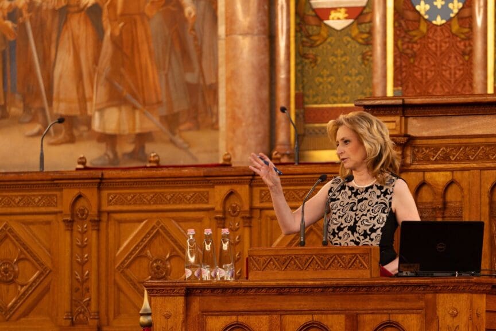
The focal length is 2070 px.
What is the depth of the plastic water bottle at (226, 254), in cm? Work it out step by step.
Edge pixels: (228, 228), (225, 280)
Actual size parallel to the image plane ≈ 28.0 cm
Size in pixels = sqrt((228 - 225)^2 + (280 - 228)^2) = 52 px
Depth = focal length * actual size / size in pixels = 2070 * 28.0 / 52 = 1114.6 cm
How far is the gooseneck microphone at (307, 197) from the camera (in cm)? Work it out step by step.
Edge pixels: (325, 174), (323, 244)
Actual size parallel to the image plane ≈ 31.8 cm
Size in pixels = sqrt((325 - 323)^2 + (244 - 174)^2) = 70 px
Depth = focal length * actual size / size in pixels = 2070 * 31.8 / 70 = 940.4 cm
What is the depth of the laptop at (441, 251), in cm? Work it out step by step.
Edge pixels: (398, 249), (482, 249)
Actual size parallel to the image plane ≈ 35.0 cm
Size in pixels = 482 - 398 = 84 px
Depth = focal length * actual size / size in pixels = 2070 * 35.0 / 84 = 862.5 cm
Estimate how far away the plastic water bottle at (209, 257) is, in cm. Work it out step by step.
Edge pixels: (209, 228), (208, 280)
Actual size parallel to the image plane ≈ 27.0 cm
Size in pixels = sqrt((209 - 208)^2 + (280 - 228)^2) = 52 px
Depth = focal length * actual size / size in pixels = 2070 * 27.0 / 52 = 1074.8 cm
